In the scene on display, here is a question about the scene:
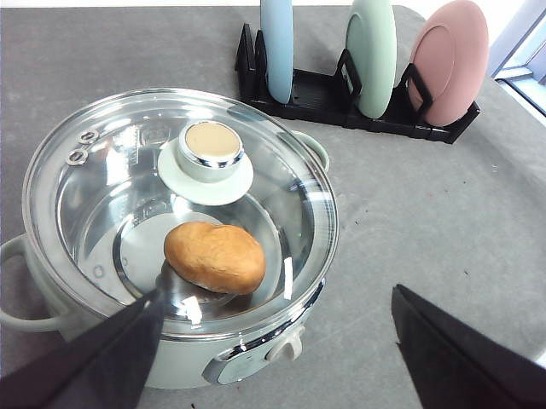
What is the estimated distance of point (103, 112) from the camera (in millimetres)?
333

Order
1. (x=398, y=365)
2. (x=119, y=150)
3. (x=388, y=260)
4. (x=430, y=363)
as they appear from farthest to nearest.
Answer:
(x=388, y=260) > (x=398, y=365) > (x=119, y=150) > (x=430, y=363)

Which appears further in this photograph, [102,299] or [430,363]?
[102,299]

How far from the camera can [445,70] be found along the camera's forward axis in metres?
0.621

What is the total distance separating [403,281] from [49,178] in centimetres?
40.9

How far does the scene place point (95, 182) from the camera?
33.5 cm

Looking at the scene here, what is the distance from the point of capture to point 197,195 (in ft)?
0.906

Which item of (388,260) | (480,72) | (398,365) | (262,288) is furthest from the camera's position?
(480,72)

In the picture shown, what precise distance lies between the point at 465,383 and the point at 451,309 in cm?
45.9

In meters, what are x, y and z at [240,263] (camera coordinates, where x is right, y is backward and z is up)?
(-0.038, -0.332, -0.051)

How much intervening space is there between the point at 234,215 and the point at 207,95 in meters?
0.132

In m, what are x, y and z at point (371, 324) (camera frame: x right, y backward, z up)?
(0.102, -0.451, -0.140)

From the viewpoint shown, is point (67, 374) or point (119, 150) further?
point (119, 150)

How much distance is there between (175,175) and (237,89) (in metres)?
0.402

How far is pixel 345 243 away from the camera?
1.684 ft

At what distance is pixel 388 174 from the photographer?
0.626 m

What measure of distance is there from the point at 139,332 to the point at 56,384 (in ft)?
0.101

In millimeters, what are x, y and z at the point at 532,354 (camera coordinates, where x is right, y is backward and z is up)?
(316, -493, -191)

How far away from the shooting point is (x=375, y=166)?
2.064ft

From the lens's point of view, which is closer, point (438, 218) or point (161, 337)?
point (161, 337)

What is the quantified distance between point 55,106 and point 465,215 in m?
0.613

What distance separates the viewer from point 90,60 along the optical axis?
579 mm

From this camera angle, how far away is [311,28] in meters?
0.847
